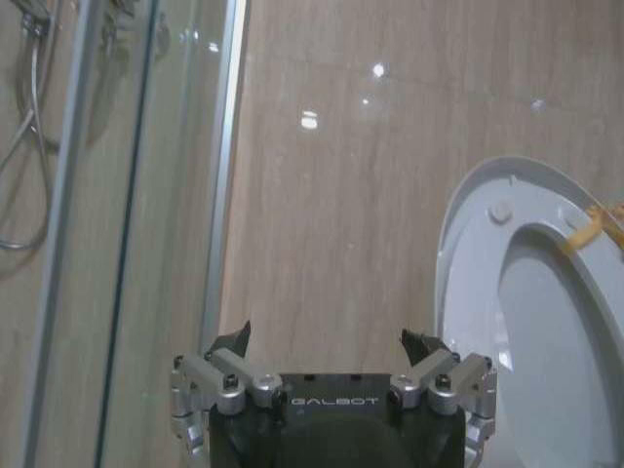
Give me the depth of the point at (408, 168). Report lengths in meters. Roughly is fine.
~0.65 m.
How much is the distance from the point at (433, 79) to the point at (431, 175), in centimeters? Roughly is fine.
~16 cm.
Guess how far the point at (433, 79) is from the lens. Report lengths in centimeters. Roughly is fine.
~66 cm.
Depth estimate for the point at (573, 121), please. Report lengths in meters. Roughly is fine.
~0.67 m.
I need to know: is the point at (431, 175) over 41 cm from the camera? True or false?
True.
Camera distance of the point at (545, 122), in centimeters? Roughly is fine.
~67 cm.
